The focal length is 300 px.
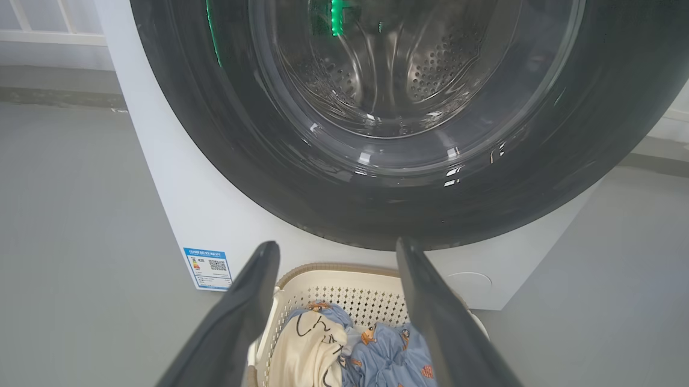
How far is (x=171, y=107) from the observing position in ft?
0.97

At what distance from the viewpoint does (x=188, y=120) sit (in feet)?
0.99

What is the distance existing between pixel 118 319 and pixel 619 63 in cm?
74.0

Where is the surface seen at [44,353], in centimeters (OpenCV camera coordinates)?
(-45.9, 24.5, 43.2)

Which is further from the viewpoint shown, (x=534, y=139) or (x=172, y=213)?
(x=172, y=213)

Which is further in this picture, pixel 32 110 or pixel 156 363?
pixel 32 110

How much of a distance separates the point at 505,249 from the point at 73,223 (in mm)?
866

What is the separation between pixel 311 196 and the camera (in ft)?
1.18

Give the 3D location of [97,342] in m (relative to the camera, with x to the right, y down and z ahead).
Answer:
(-0.390, 0.236, 0.457)

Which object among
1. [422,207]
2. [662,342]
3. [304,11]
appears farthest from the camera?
[662,342]

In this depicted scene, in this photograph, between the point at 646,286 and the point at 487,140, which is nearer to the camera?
the point at 487,140

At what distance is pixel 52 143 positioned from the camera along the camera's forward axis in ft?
2.90

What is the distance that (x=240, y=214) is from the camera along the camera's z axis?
1.365ft

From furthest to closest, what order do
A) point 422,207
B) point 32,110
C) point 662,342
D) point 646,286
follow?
point 32,110 → point 646,286 → point 662,342 → point 422,207

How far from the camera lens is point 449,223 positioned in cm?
36.9

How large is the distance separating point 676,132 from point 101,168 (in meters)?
2.19

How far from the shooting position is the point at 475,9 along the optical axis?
294mm

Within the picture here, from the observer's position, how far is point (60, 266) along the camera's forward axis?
0.56 m

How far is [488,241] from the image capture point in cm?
44.0

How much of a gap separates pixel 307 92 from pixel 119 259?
532 mm

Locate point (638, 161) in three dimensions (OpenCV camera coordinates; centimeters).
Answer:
(119.1, -13.1, 116.3)

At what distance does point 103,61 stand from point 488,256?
4.840ft

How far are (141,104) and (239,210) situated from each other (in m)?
0.17
